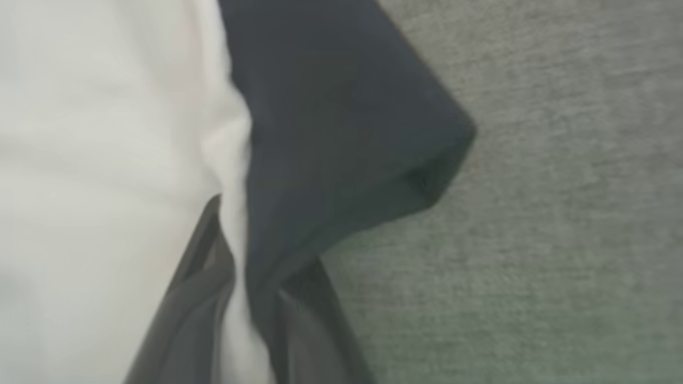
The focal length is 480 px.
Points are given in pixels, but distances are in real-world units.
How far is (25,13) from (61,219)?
6.2cm

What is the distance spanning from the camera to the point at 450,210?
94 millimetres

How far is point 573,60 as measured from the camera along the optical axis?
94 millimetres

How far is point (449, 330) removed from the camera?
0.300ft

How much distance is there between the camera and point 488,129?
0.311ft

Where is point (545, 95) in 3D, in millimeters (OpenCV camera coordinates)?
(36, -17, 94)

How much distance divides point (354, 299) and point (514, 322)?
0.027 metres

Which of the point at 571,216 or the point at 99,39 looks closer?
the point at 571,216

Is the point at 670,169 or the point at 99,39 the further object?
the point at 99,39

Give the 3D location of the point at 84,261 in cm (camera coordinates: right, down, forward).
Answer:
(-6.0, 1.7, 10.3)

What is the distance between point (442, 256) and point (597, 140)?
0.106 ft

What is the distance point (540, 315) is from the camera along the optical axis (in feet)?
0.292

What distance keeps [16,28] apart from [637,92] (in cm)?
14.5

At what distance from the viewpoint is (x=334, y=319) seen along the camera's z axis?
0.074 meters

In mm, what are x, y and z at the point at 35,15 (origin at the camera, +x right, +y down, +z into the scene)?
(-84, -50, 116)

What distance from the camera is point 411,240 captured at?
94mm

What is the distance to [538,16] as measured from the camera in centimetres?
9.6

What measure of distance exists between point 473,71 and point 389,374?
0.058 metres

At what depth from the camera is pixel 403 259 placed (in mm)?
94
